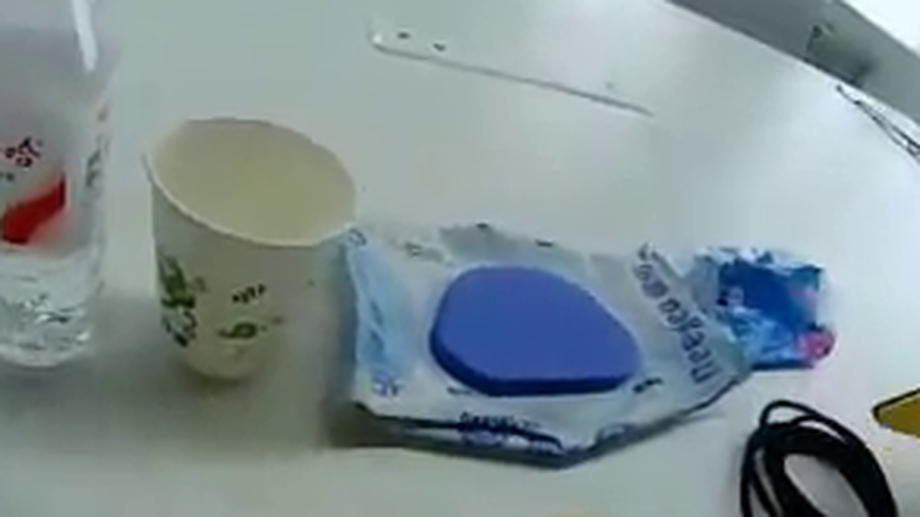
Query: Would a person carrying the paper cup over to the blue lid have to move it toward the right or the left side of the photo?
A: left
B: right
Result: B
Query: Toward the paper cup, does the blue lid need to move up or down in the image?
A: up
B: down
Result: A
